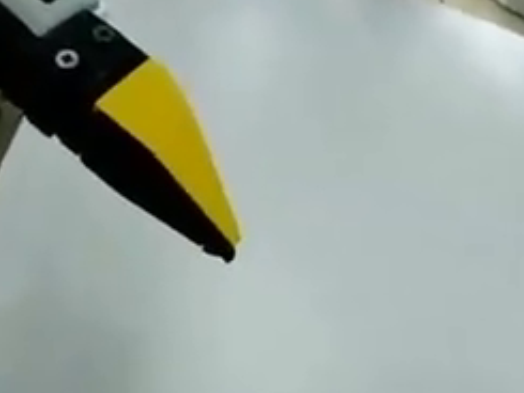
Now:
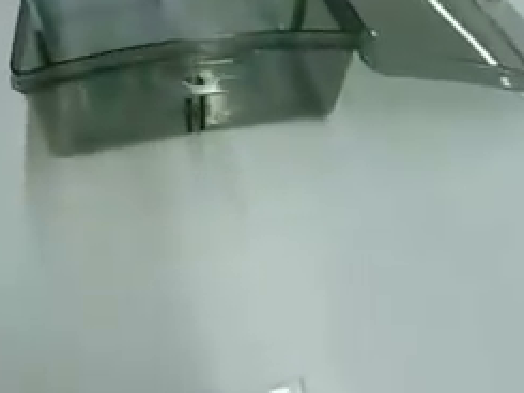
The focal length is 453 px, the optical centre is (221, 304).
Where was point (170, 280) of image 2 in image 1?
out of view
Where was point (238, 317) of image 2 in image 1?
out of view
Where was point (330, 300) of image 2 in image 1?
out of view
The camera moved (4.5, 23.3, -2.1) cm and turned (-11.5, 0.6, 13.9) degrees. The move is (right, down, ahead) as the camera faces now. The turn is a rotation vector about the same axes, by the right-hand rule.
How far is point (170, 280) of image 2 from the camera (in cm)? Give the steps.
Match in image 1: out of view, so can't triangulate
Estimated depth ≈ 14.4 cm
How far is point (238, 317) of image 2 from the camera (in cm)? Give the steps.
Match in image 1: out of view, so can't triangulate
Estimated depth ≈ 14.0 cm
